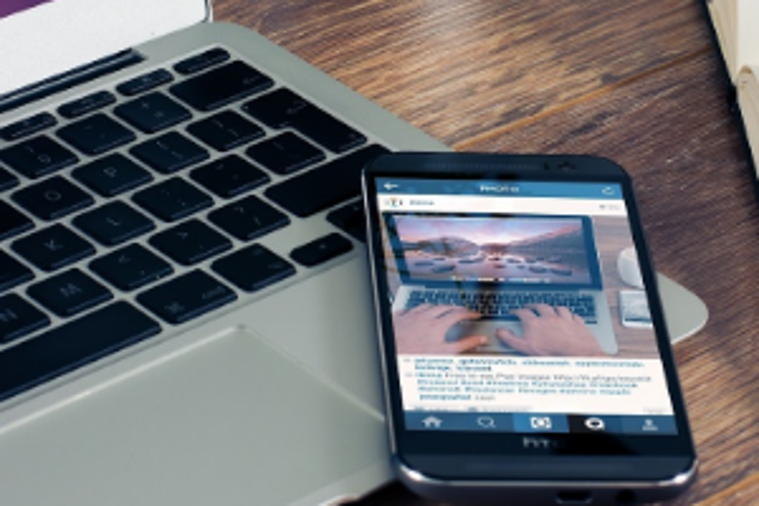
Could you tell me the width of the smartphone seen at (519, 335) in centimetres? Roughly is fine. Digits only.

7

